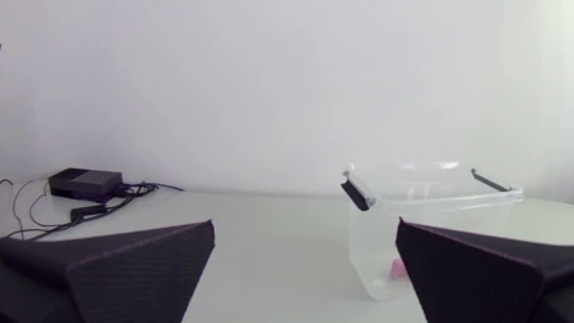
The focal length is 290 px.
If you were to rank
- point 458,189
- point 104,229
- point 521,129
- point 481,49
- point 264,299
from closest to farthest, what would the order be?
point 264,299 < point 458,189 < point 104,229 < point 481,49 < point 521,129

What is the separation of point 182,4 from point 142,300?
2.713 ft

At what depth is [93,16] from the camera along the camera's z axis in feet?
2.289

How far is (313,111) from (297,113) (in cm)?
4.1

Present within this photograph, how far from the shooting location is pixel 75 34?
0.713 metres

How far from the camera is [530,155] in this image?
76.2 cm

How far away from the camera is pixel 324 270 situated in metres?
0.482

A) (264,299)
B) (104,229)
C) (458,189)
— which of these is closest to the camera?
(264,299)

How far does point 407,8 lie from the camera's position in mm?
670

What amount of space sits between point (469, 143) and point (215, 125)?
2.464 ft

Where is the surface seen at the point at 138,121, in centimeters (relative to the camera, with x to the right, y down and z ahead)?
(-44.5, -11.5, 78.6)

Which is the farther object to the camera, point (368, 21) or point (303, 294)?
point (368, 21)

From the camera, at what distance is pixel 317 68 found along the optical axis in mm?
729

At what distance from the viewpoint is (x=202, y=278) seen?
446 mm

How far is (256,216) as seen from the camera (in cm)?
68.5

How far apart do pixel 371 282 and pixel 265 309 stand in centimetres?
15.9

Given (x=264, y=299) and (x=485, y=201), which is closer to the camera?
(x=485, y=201)

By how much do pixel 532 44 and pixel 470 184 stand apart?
657 millimetres

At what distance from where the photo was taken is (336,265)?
498mm

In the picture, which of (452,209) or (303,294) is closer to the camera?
(452,209)

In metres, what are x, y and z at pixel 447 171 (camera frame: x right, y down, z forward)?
(0.319, 0.022, 0.521)

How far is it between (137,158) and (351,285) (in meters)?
0.713

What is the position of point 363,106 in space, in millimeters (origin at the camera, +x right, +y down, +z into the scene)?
(204, -148, 751)
